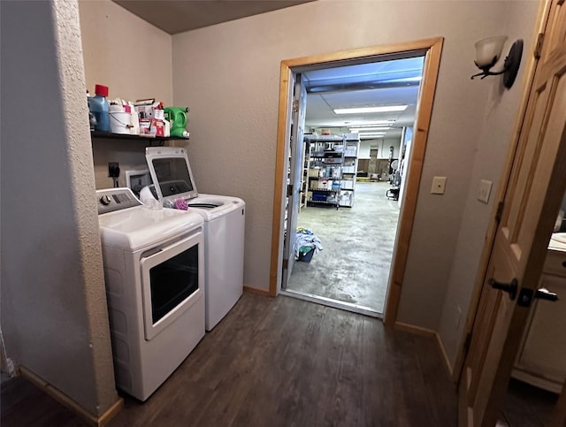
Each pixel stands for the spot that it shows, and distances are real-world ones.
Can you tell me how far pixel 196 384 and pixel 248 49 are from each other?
237cm

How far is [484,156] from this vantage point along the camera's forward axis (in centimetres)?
143

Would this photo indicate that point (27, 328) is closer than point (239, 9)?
Yes

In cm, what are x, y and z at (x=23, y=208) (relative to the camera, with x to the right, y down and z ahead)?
(-114, -2, 107)

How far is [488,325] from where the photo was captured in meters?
1.05

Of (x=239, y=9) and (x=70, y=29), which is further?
(x=239, y=9)

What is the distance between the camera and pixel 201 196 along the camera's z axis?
220 centimetres

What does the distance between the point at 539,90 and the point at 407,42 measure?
2.95ft

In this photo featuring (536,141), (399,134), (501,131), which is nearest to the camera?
(536,141)

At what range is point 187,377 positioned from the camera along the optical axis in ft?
4.70

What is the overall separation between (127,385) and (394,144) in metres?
16.4

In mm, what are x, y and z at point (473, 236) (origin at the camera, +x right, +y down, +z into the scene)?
(1125, 136, 1447)

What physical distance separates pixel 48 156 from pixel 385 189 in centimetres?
1187

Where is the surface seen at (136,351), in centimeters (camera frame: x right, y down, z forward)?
(-71, 67, 119)

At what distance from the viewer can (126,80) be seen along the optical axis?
1.92m

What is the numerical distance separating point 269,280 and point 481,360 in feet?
5.20

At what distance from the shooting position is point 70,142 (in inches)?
35.1

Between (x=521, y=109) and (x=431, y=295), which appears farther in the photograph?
(x=431, y=295)

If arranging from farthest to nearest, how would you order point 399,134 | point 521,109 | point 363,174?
1. point 363,174
2. point 399,134
3. point 521,109

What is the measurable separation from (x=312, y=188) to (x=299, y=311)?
15.9ft

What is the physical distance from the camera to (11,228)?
1.14 m

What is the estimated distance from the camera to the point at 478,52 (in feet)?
4.22

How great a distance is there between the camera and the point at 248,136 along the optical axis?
6.89 feet
